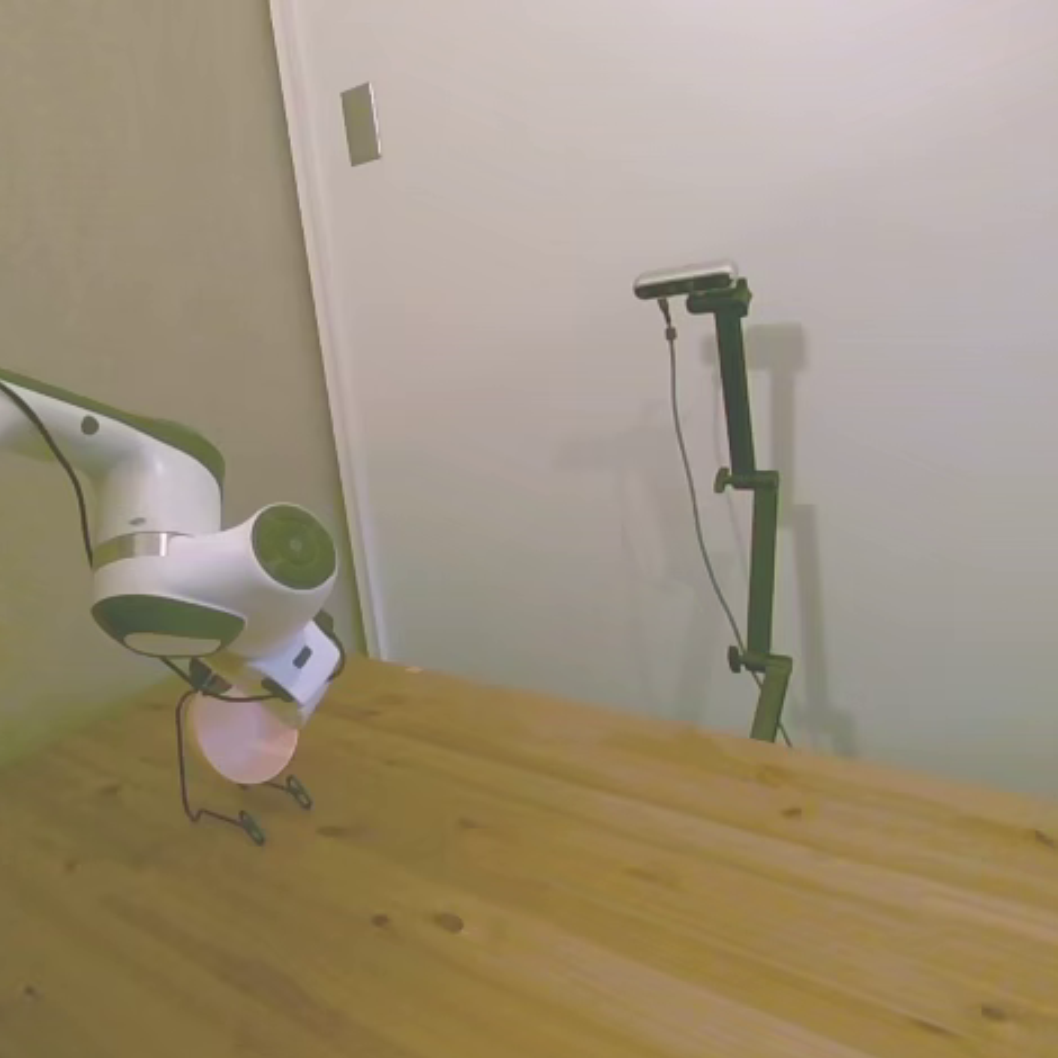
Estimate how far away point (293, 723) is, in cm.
82.2
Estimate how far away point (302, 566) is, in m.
0.638
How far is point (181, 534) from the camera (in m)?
0.644
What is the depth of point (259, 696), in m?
0.824
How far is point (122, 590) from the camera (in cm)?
62.0
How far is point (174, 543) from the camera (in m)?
0.634
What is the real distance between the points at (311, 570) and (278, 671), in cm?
14.7
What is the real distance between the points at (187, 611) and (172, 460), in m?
0.119
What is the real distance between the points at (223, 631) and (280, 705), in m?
0.187
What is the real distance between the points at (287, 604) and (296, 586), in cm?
2.0
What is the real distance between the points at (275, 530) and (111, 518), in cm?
12.3
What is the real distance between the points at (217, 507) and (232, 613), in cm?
9.1
